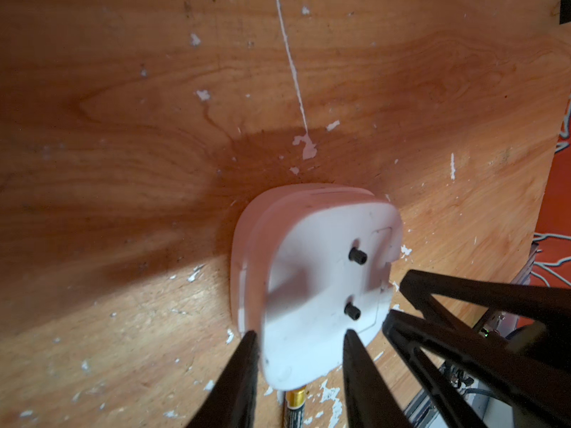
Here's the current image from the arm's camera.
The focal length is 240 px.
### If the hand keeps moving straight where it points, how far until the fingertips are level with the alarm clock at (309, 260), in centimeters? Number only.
1.8

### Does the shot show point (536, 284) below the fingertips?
no

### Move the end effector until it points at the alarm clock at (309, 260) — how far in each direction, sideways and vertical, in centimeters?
right 0.4 / up 2.4

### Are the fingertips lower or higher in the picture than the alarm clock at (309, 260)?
lower

